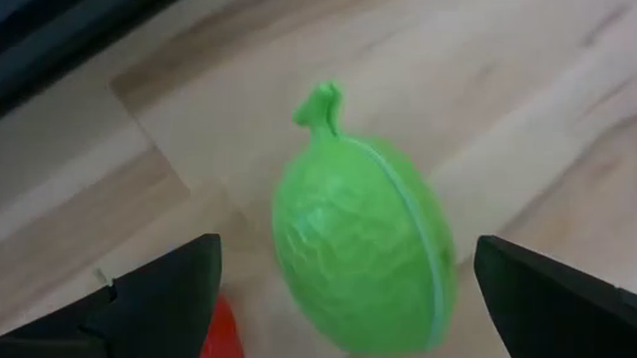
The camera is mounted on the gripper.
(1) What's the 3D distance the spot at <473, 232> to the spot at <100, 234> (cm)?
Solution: ~13.3 cm
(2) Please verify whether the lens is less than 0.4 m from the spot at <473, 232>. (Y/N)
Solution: Y
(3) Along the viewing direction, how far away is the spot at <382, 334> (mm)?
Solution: It's 113 mm away.
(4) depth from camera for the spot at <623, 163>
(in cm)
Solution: 16.6 cm.
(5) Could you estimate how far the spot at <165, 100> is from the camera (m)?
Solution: Estimated at 0.134 m.
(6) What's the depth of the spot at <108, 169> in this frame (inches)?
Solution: Close to 5.2 in.
